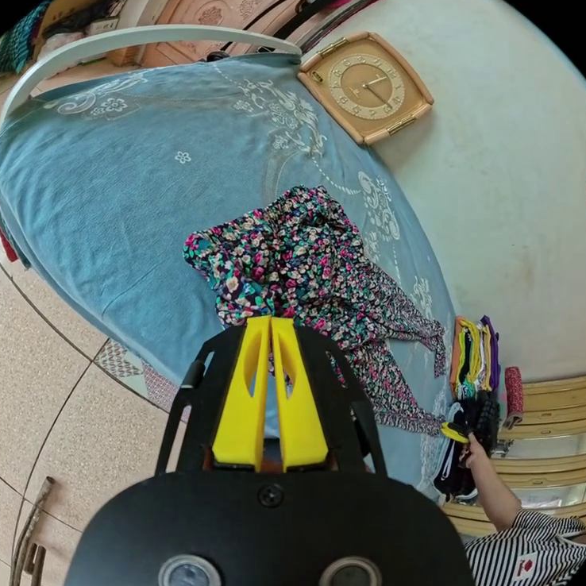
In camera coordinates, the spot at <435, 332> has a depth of 87 cm.
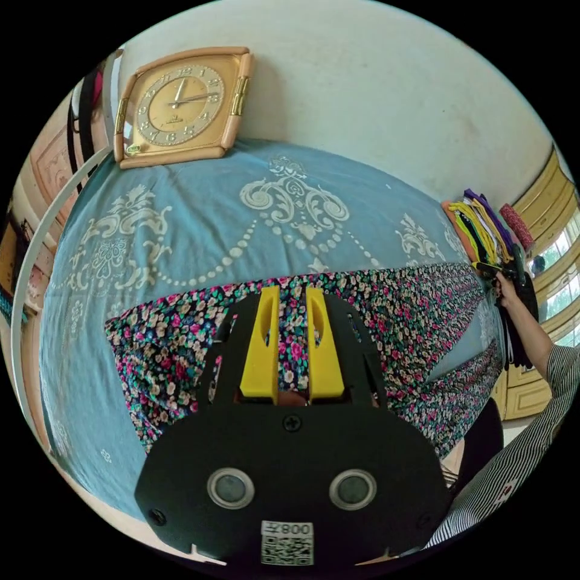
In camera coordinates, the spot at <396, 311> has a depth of 33 cm.
